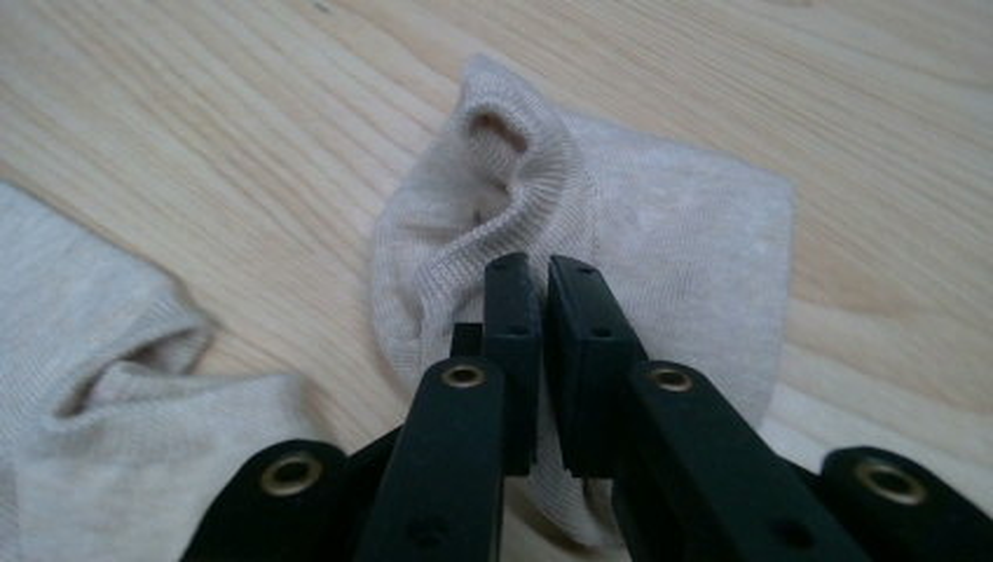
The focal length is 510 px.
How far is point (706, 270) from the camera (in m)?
0.108
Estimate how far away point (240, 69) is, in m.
0.148
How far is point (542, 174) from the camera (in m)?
0.109
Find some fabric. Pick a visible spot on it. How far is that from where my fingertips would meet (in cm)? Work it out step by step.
Where the fingertips would meet: at (535, 310), depth ≈ 11.2 cm
Fabric: at (535, 181), depth ≈ 10.8 cm
Forward = object depth - fingertip depth = 10.8 - 11.2 = -0.4 cm
Right of the fingertips ≈ 0.0 cm
Down from the fingertips ≈ -2.8 cm
Total distance = √(forward² + right² + down²) = √((-0.4)² + 0.0² + (-2.8)²) = 2.8 cm
